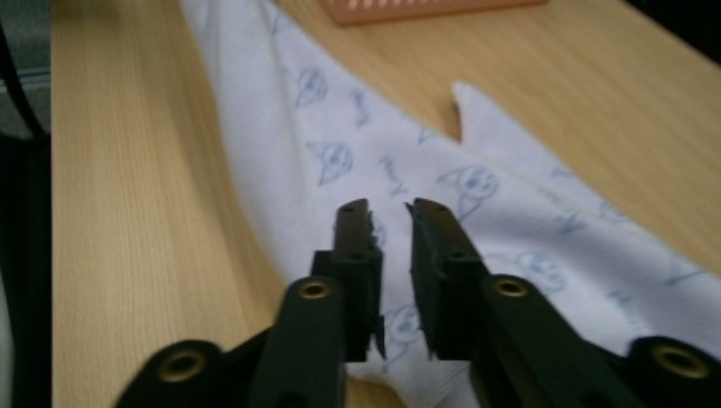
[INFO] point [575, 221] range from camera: 0.208 m
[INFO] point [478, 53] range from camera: 0.349 m
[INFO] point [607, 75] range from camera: 0.356 m
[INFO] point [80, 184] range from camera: 0.216 m
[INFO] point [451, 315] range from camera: 0.076 m
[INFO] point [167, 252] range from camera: 0.199 m
